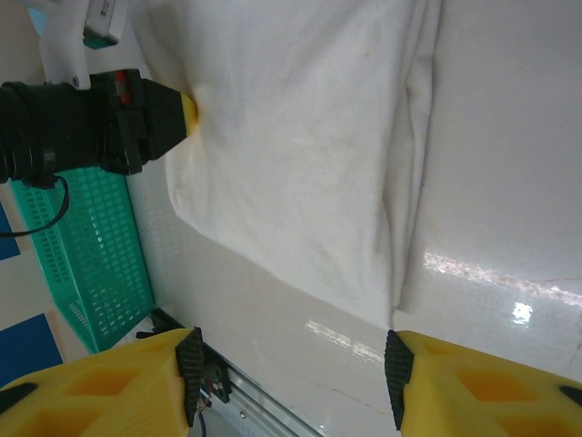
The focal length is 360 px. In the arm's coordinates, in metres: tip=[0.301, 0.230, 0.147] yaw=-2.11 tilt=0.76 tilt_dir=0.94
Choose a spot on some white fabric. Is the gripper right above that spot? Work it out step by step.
White fabric: pixel (310, 91)
Going straight down, the gripper lands at: (472, 210)
Offset right in the picture: about -0.108 m
Offset up in the picture: about 0.053 m
Picture right, in the arm's axes = (cos(yaw), sin(yaw)) = (cos(-2.11), sin(-2.11)) = (-0.513, -0.858)
Picture up, in the arm's axes = (-sin(yaw), cos(yaw)) = (0.858, -0.513)
Move = offset right * picture right + offset up * picture up = -0.108 * (-0.513, -0.858) + 0.053 * (0.858, -0.513) = (0.101, 0.065) m
Goal = tip + move = (0.301, 0.230) + (0.101, 0.065) = (0.402, 0.295) m
Length of the move = sqrt(0.101^2 + 0.065^2) = 0.120 m
Lined up (within 0.02 m)? 0.120 >= 0.02, so no
